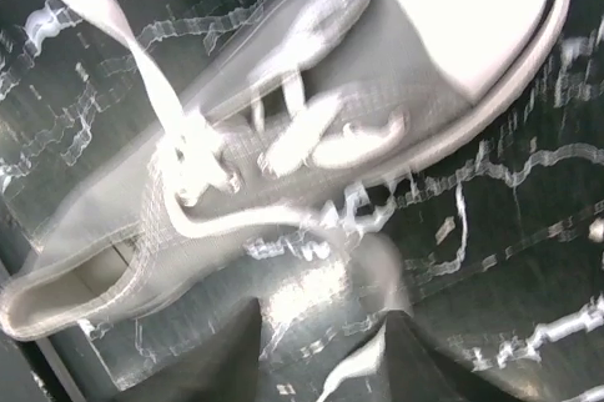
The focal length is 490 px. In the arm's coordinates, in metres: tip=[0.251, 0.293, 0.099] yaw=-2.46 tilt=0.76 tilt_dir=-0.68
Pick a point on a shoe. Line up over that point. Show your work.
Shoe: at (384, 88)
Spot straight below the gripper: (357, 271)
Gap right in the image: about 0.017 m
Gap up in the image: about 0.074 m
Image right, in the arm's axes = (cos(yaw), sin(yaw)) = (cos(-2.46), sin(-2.46)) = (-0.777, -0.630)
Image up, in the arm's axes = (-sin(yaw), cos(yaw)) = (0.630, -0.777)
Move = gap right * image right + gap up * image up = 0.017 * (-0.777, -0.630) + 0.074 * (0.630, -0.777) = (0.033, -0.068) m
Goal = tip + move = (0.251, 0.293) + (0.033, -0.068) = (0.284, 0.225) m
Distance to move = sqrt(0.033^2 + (-0.068)^2) = 0.076 m
Lined up before moving (within 0.02 m)? 0.076 >= 0.02, so no
